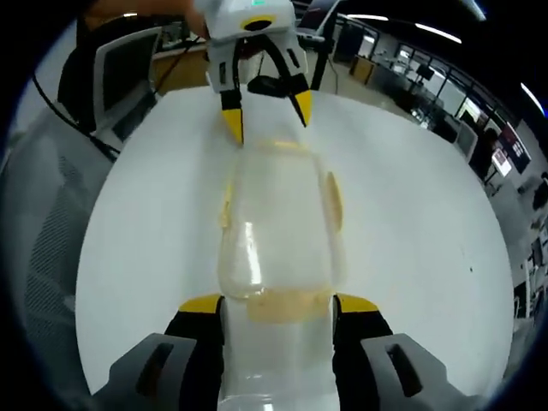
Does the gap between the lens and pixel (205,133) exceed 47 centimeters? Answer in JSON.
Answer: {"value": false}
